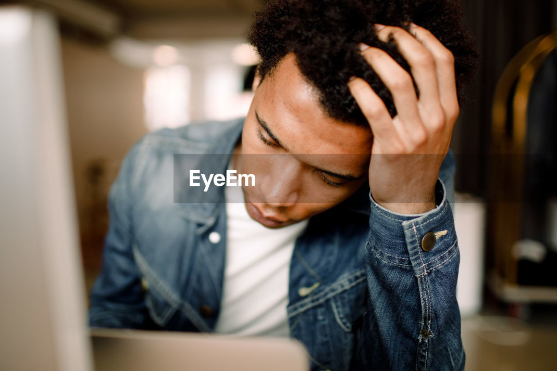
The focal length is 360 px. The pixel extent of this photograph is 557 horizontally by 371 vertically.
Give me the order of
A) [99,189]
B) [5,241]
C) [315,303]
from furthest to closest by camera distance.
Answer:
[99,189] > [315,303] > [5,241]

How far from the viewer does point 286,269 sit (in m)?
0.63

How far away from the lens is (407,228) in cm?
41

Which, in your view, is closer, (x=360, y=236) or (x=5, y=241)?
(x=5, y=241)

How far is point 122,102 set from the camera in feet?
3.17

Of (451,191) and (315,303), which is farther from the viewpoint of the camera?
(315,303)

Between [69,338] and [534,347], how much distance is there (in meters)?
1.89

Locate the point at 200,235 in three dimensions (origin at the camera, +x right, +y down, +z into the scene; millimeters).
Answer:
(-133, 86, 621)

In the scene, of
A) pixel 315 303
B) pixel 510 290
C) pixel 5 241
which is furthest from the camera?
pixel 510 290

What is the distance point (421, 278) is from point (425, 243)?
0.14 ft

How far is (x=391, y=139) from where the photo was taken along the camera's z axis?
0.37 m

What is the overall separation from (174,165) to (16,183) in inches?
15.4

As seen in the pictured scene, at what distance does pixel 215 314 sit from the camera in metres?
0.65

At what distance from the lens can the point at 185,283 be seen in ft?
2.11

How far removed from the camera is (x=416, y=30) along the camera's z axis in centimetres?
38

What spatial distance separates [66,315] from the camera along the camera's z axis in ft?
0.74

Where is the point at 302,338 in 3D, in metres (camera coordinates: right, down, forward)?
(0.04, 0.26, 0.61)

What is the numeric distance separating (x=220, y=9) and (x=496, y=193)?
161 centimetres

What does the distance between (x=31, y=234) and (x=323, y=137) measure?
30 cm

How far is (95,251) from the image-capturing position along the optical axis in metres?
0.74

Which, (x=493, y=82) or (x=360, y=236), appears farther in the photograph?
(x=493, y=82)

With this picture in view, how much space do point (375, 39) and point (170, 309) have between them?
556 mm

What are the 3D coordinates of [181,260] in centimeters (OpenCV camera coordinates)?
(-17, 13, 64)
